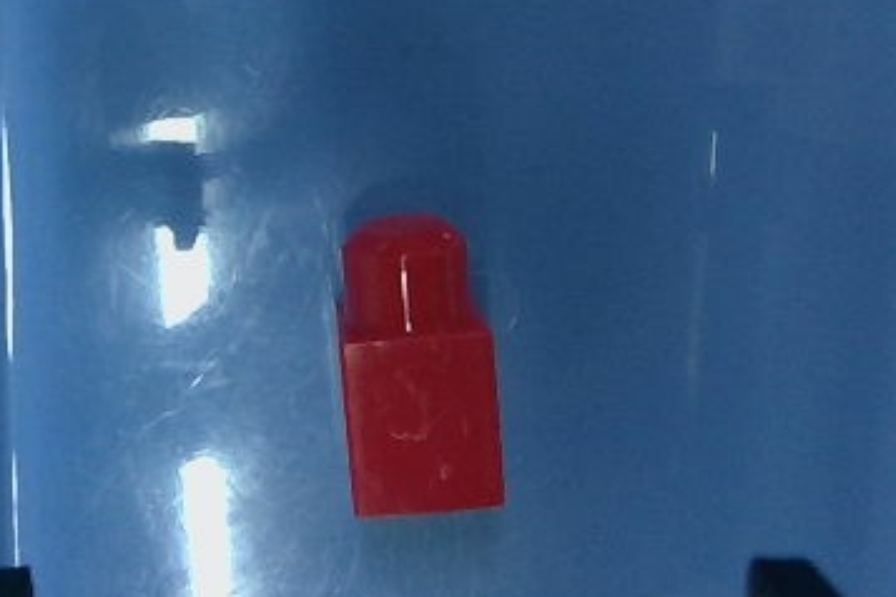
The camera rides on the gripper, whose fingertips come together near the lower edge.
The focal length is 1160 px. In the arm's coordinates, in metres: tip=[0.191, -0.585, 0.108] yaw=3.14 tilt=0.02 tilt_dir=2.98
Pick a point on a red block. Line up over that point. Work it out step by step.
Red block: at (417, 342)
Going straight down, the gripper lands at: (349, 412)
Offset right in the image ≈ 0.014 m
Offset up in the image ≈ 0.014 m
Image right, in the arm's axes = (cos(yaw), sin(yaw)) = (cos(3.14), sin(3.14)) = (-1.000, 0.002)
Image up, in the arm's axes = (-sin(yaw), cos(yaw)) = (-0.002, -1.000)
Move = offset right × image right + offset up × image up = 0.014 × (-1.000, 0.002) + 0.014 × (-0.002, -1.000) = (-0.014, -0.014) m
Target = tip + move = (0.191, -0.585) + (-0.014, -0.014) = (0.177, -0.599) m
Length of the move = √((-0.014)² + (-0.014)²) = 0.01980 m
Lined up already (within 0.02 m)? 0.01980 < 0.02, so yes
